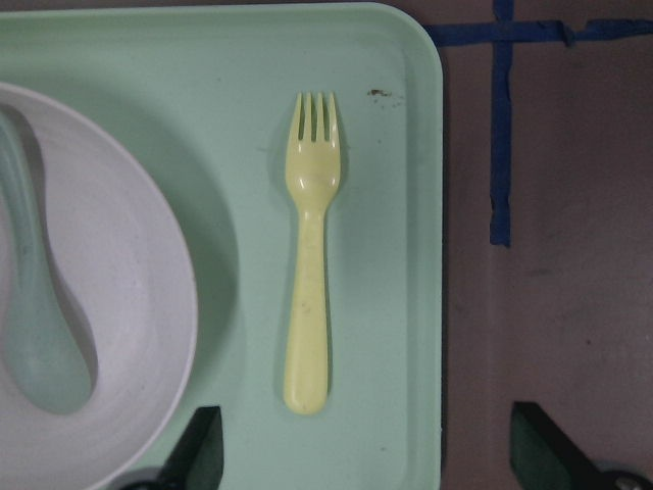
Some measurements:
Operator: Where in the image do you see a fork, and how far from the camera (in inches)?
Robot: x=312, y=275, 9.2 inches
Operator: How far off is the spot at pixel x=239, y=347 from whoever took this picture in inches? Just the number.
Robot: 9.4
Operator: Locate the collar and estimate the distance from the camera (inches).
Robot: not in frame
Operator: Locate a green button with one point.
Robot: not visible
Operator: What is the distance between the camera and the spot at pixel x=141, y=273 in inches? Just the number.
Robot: 9.0
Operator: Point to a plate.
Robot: x=122, y=286
